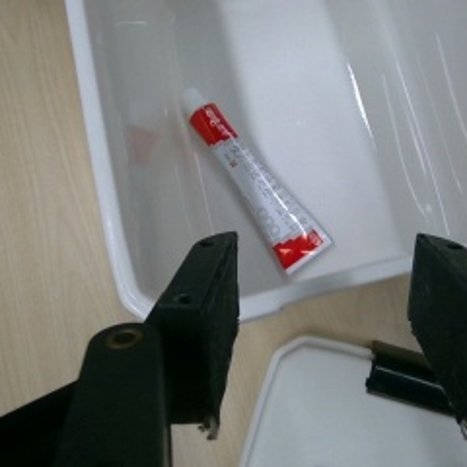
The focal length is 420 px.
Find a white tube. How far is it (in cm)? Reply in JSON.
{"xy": [255, 181], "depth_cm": 26.5}
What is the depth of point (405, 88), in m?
0.289
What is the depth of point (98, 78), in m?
0.144
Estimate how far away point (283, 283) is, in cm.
26.7
